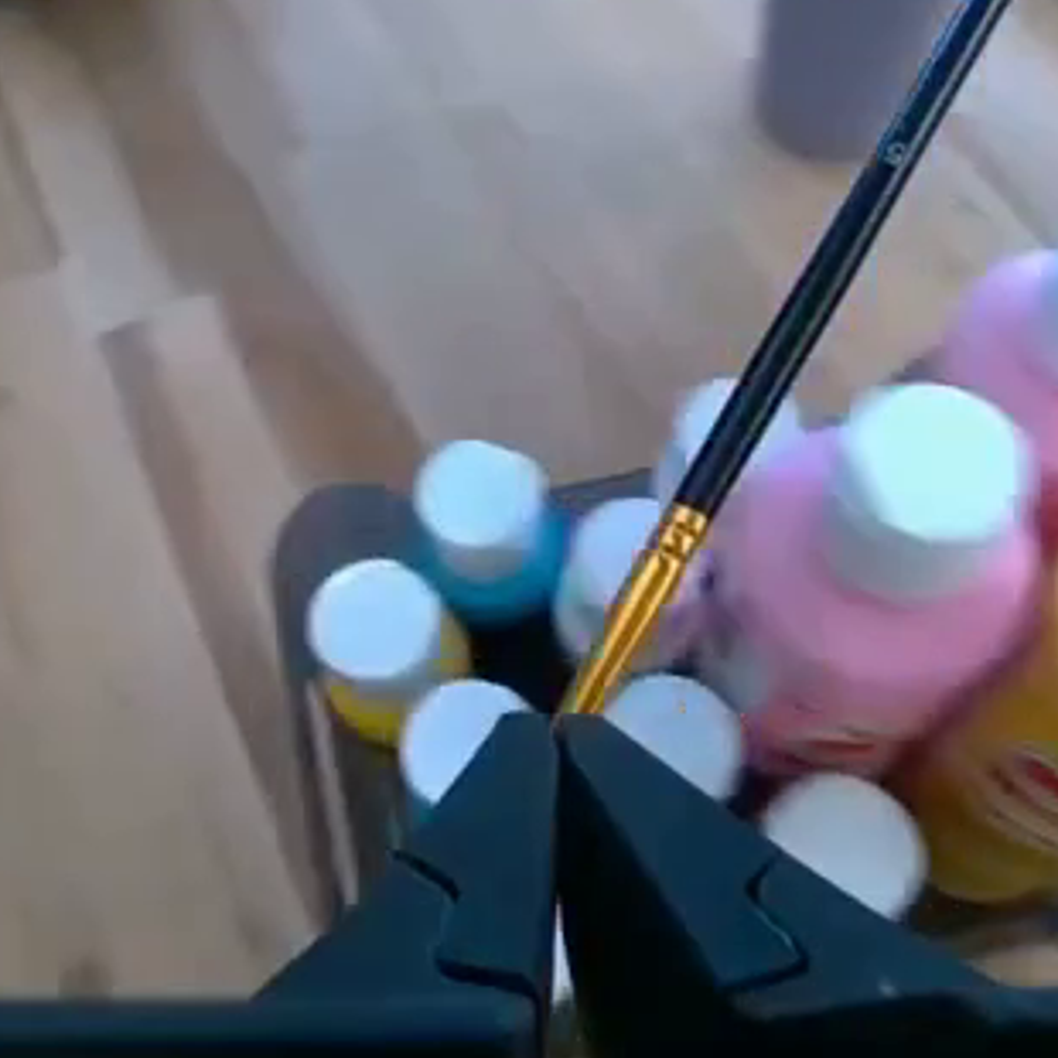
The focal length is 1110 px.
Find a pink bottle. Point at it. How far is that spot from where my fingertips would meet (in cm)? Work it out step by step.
Where the fingertips would meet: pixel (570, 749), depth ≈ 10.9 cm
Pink bottle: pixel (875, 578), depth ≈ 17.3 cm
Ahead = object depth − fingertip depth = 17.3 − 10.9 = 6.4 cm
Right of the fingertips ≈ 5.4 cm
Down from the fingertips ≈ -1.6 cm
Straight-line distance = √(ahead² + right² + down²) = √(6.4² + 5.4² + (-1.6)²) = 8.5 cm
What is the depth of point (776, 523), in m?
0.188
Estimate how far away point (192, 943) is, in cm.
30.2
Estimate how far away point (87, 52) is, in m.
0.459
